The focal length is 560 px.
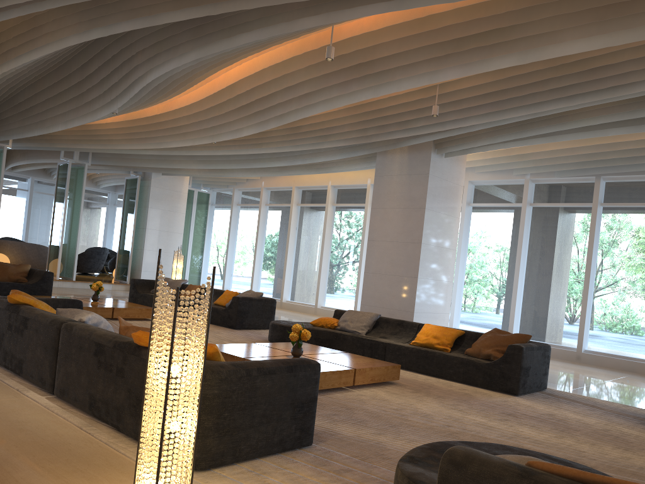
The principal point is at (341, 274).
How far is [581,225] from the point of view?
35.4 ft

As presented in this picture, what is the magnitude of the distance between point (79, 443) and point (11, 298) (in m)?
2.27

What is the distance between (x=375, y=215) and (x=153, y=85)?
4.57 meters

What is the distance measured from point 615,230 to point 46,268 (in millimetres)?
14314

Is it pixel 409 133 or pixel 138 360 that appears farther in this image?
pixel 409 133

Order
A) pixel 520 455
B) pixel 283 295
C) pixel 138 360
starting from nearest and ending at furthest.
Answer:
pixel 520 455 → pixel 138 360 → pixel 283 295

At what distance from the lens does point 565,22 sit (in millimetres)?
5189

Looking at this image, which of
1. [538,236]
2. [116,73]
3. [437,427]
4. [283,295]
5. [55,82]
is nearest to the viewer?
[437,427]

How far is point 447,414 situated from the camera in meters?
5.03

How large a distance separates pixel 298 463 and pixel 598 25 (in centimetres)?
462

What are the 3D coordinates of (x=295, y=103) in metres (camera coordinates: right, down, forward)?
(-0.71, -2.59, 8.50)

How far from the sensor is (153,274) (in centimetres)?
1664

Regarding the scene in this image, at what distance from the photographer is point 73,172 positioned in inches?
614

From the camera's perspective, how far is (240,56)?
760 centimetres

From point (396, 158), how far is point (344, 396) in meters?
6.24

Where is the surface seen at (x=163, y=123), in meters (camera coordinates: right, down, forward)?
(-3.68, -3.10, 11.51)

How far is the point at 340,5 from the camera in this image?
5.14m

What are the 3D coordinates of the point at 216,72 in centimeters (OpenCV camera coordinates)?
(-195, -314, 870)

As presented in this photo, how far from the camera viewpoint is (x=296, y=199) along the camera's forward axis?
16.0 m

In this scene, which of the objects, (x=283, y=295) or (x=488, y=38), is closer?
(x=488, y=38)

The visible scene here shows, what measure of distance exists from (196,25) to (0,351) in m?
3.94

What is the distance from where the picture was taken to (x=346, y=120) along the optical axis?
963 cm

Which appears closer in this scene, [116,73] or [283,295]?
[116,73]
